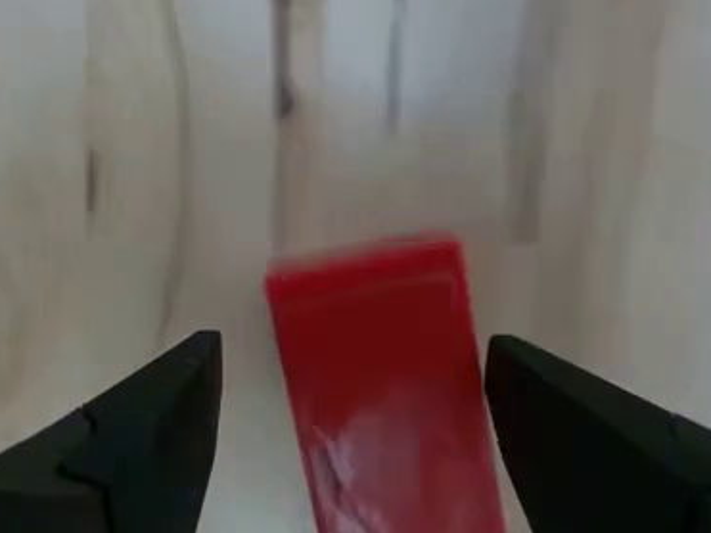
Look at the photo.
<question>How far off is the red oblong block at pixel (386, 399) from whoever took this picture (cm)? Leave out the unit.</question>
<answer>11.0</answer>
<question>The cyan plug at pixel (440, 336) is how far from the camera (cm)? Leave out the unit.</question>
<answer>not visible</answer>
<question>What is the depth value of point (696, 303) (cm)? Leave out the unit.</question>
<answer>13.4</answer>
